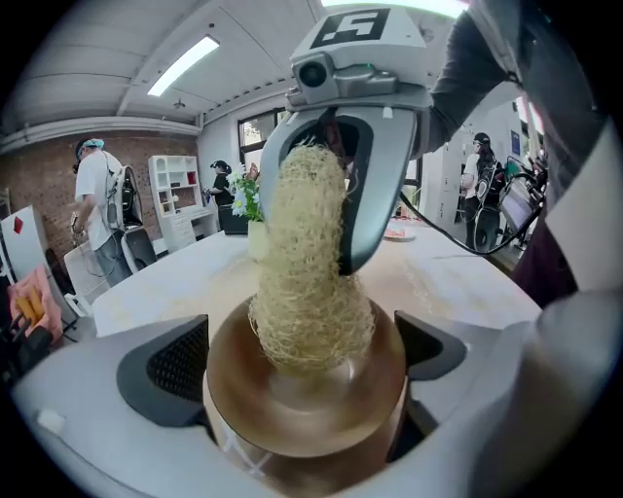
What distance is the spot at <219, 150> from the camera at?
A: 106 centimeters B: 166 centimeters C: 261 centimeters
C
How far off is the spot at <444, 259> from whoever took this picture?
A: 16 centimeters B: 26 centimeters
B
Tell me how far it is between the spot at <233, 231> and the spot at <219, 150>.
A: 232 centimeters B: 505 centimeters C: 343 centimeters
C
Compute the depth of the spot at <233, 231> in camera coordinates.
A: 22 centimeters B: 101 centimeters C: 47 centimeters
C
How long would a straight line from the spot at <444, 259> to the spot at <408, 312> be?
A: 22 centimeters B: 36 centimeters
A
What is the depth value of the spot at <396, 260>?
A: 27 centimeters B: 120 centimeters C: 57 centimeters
A
